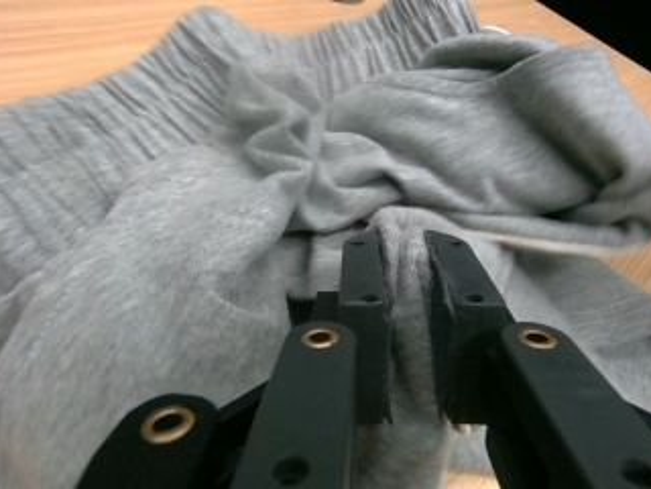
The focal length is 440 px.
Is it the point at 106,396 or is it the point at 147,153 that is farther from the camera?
the point at 147,153

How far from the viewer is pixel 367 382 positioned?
0.258 feet

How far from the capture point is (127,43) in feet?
0.89

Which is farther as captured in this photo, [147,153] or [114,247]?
[147,153]

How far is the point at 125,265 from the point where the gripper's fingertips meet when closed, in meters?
0.07

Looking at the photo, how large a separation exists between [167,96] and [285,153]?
8.2 cm

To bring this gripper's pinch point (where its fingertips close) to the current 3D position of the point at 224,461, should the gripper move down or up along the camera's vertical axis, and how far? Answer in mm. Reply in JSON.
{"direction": "down", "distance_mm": 23}

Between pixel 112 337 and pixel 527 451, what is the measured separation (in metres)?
0.09

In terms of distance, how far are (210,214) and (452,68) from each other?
0.404 ft

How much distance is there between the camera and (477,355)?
0.07m

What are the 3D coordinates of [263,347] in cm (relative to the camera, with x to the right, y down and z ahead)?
(-1.4, 2.3, 10.1)

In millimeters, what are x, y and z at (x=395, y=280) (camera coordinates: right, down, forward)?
(17, 8, 105)

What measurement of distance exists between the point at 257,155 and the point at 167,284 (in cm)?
7.8

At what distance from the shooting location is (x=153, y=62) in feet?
0.74

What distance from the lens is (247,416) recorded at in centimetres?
6.8

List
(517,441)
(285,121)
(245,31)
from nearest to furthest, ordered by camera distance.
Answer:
(517,441), (285,121), (245,31)

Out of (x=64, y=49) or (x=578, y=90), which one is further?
(x=64, y=49)

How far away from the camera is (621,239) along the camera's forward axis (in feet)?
0.50

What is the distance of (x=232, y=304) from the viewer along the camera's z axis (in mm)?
104

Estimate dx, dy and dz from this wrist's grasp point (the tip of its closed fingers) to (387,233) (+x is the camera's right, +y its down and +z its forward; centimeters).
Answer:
(-0.1, -1.1, 0.8)

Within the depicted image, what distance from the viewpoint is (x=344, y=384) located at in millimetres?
61

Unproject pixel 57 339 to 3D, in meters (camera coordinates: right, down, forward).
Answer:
(-0.058, 0.021, 0.101)

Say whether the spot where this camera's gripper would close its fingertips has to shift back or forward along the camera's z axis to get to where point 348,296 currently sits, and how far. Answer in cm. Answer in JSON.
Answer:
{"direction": "back", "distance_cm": 3.2}

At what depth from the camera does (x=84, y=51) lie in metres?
0.26

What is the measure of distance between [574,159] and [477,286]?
3.57 inches

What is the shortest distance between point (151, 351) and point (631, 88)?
46.8cm

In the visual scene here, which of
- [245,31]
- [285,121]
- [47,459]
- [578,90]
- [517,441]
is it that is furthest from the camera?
[245,31]
